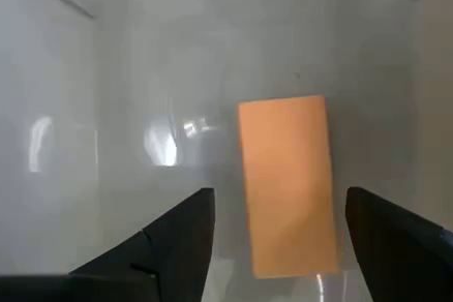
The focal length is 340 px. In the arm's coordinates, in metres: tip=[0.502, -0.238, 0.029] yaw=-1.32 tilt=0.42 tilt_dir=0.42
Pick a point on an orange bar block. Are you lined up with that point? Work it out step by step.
Orange bar block: pixel (284, 184)
Spot straight below the gripper: (289, 205)
Error right in the image: about -0.001 m
Error up in the image: about 0.007 m
Image right, in the arm's axes = (cos(yaw), sin(yaw)) = (cos(-1.32), sin(-1.32)) = (0.248, -0.969)
Image up, in the arm's axes = (-sin(yaw), cos(yaw)) = (0.969, 0.248)
Move = error right * image right + error up * image up = -0.001 * (0.248, -0.969) + 0.007 * (0.969, 0.248) = (0.007, 0.003) m
Goal = tip + move = (0.502, -0.238) + (0.007, 0.003) = (0.509, -0.235) m
Length of the move = sqrt(0.007^2 + 0.003^2) = 0.008 m
Lined up (within 0.02 m)? 0.008 < 0.02, so yes
